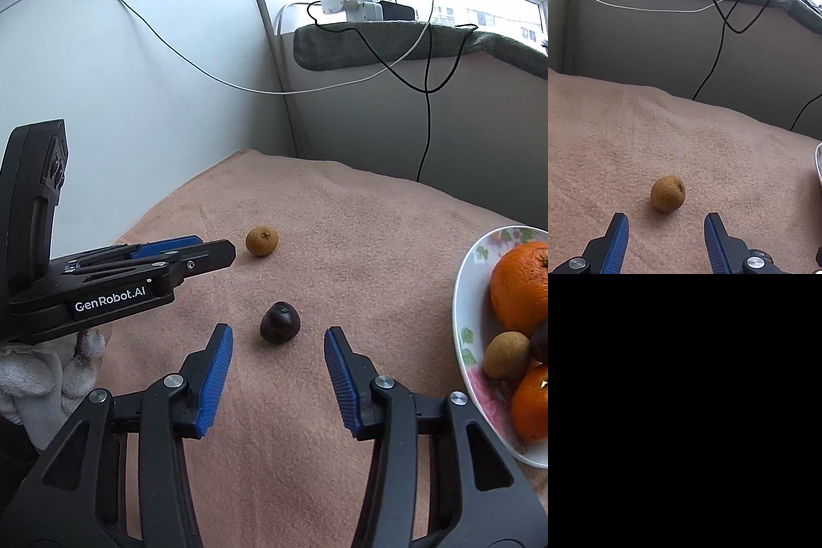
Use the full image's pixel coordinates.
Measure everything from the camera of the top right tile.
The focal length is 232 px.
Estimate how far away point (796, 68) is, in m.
0.38
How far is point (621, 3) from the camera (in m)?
0.31
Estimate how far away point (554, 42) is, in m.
0.32
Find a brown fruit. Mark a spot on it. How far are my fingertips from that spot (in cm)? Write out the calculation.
Where the fingertips would meet: pixel (666, 219), depth ≈ 13.1 cm
Brown fruit: pixel (667, 193), depth ≈ 15.6 cm
Ahead = object depth - fingertip depth = 15.6 - 13.1 = 2.5 cm
Right of the fingertips ≈ 0.1 cm
Down from the fingertips ≈ -1.1 cm
Straight-line distance = √(ahead² + right² + down²) = √(2.5² + 0.1² + (-1.1)²) = 2.7 cm
